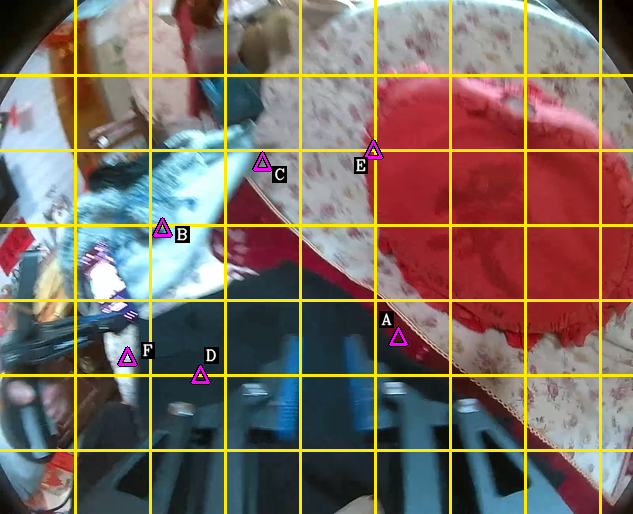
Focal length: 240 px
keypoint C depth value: 507 mm
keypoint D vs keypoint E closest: keypoint D
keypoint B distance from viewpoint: 349 mm
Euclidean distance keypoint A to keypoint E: 237 mm
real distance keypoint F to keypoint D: 192 mm
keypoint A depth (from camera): 242 mm
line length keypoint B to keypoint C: 279 mm
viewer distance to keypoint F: 276 mm
